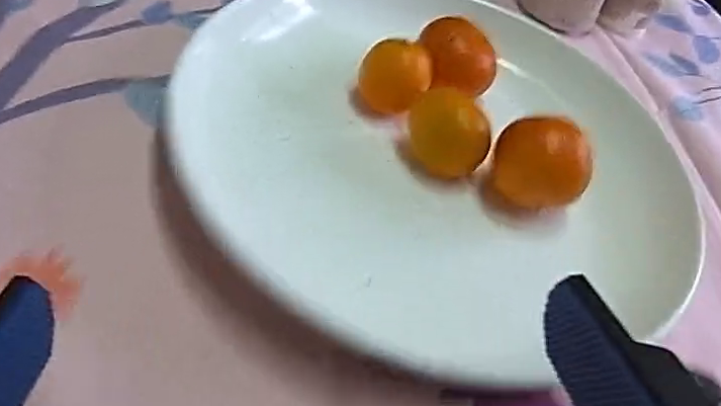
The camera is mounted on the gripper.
[request] Does the width of the smooth orange oval fruit at pixel (393, 74) fall short of 8 cm? (Y/N)
[reply] Y
[request] With the white oval plate at pixel (404, 266) as the reference, is the smooth orange oval fruit at pixel (393, 74) down or up on screen?
[reply] Up
